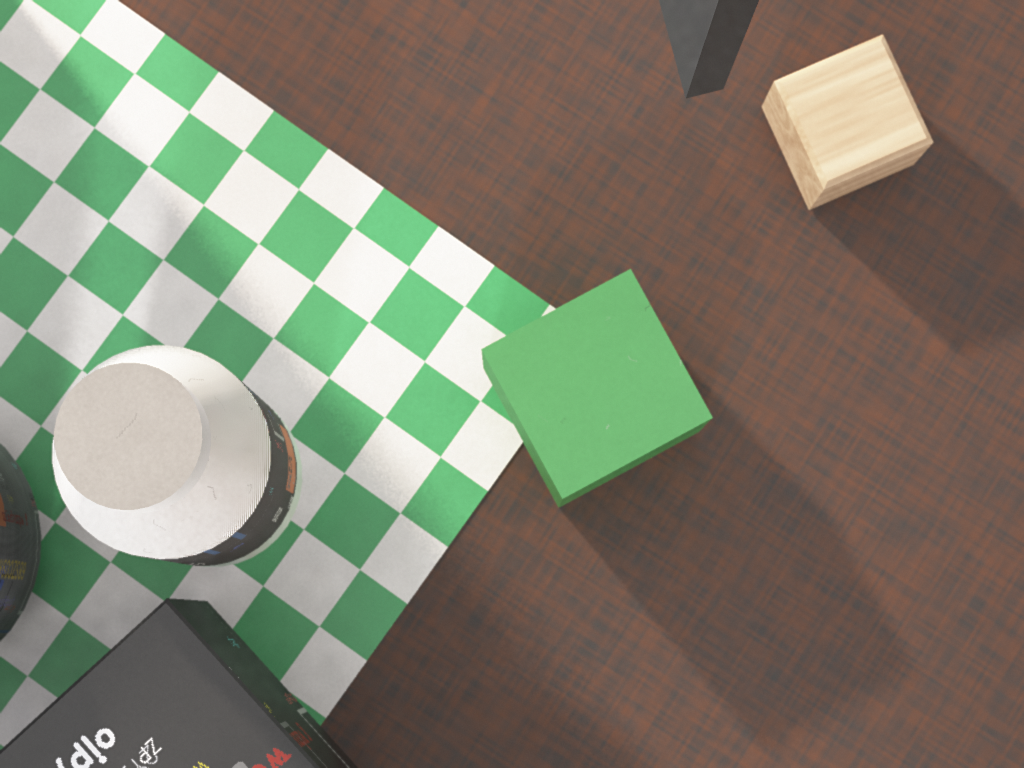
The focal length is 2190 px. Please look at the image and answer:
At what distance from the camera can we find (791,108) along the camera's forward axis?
0.549 meters

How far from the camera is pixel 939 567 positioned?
0.567 meters

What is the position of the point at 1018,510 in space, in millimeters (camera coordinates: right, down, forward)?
(131, 33, 568)

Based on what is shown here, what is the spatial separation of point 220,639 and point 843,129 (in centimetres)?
19.8

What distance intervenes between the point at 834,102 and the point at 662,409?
0.091 m

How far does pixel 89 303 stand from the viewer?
1.881 ft

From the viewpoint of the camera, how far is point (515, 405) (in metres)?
0.529

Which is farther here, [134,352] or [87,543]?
[87,543]

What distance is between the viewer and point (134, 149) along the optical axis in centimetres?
57.8

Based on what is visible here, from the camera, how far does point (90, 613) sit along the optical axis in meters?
0.564

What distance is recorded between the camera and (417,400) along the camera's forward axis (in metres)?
0.571

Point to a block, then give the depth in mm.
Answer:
(594,388), 529 mm

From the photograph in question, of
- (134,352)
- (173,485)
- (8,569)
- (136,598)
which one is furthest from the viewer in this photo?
(136,598)

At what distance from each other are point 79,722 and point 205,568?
0.080 meters

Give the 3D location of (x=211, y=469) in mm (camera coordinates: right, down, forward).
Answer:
(-63, 18, 461)

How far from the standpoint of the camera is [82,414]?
1.455 feet

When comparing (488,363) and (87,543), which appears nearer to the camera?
(488,363)

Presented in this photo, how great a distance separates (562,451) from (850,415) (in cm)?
8.8
